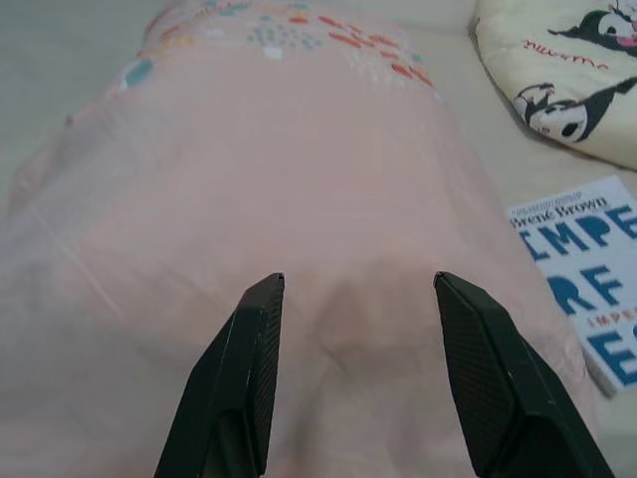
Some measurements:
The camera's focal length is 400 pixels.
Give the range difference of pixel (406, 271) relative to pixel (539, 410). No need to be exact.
~6 in.
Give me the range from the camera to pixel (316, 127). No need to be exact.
~11 in.
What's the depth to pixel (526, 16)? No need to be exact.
~31 in.
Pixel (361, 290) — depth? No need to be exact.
~9 in.
